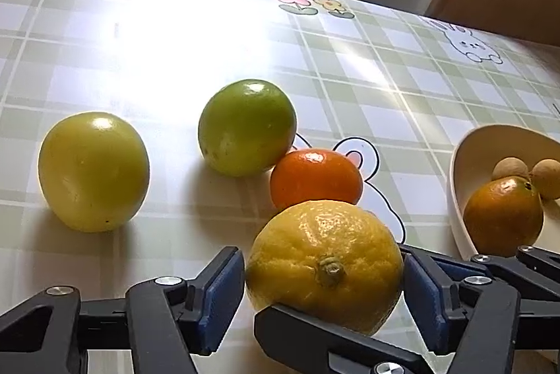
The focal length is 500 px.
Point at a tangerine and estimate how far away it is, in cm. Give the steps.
Pixel: (316, 178)
Endpoints: (269, 182), (361, 173)
Apparent size = sqrt((361 - 269)^2 + (182 - 173)^2) = 92 px
Actual size ≈ 4.3 cm
Depth = focal length * actual size / apparent size = 500 * 4.3 / 92 = 23.4 cm
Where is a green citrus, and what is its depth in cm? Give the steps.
Pixel: (247, 129)
Endpoints: (198, 128), (296, 128)
Apparent size = 296 - 198 = 98 px
Actual size ≈ 4.6 cm
Depth = focal length * actual size / apparent size = 500 * 4.6 / 98 = 23.5 cm
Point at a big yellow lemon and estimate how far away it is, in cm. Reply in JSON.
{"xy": [325, 264], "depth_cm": 13.9}
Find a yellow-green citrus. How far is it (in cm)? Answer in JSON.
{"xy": [94, 182], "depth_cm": 16.7}
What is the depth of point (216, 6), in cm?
36.3
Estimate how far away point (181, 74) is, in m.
0.29
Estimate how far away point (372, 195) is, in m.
0.27
